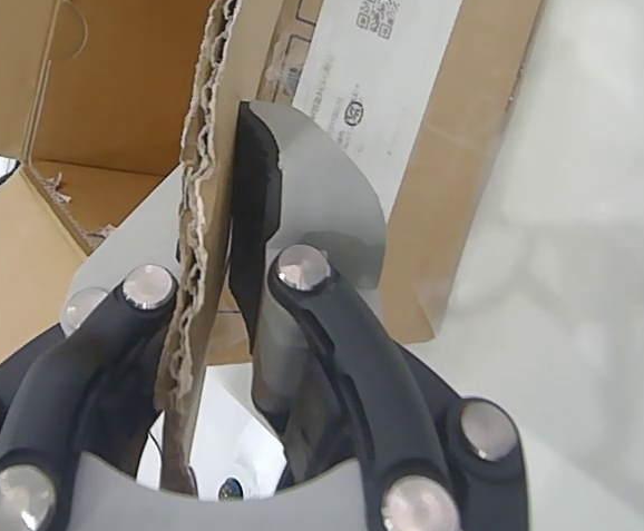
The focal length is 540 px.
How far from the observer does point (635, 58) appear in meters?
0.226

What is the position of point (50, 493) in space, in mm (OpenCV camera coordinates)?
(-29, 24, 57)

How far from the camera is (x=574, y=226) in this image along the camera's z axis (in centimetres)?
24.2

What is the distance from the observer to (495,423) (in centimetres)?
7.7

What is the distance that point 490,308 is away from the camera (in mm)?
263

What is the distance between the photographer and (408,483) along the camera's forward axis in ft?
0.214

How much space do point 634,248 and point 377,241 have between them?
0.166m

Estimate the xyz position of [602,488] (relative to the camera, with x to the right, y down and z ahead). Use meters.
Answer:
(0.100, 0.080, 0.226)

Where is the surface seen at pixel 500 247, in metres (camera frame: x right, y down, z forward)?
(0.079, -0.008, 0.262)

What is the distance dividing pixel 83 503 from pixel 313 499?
0.083 feet

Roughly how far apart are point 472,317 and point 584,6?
0.495 ft

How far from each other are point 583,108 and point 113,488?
0.794 ft

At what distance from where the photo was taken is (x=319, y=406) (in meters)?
0.084

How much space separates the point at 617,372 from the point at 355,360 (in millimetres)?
184

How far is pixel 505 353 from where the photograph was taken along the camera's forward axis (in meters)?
0.258

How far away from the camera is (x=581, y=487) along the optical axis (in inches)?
9.10

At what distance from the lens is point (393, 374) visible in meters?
0.077
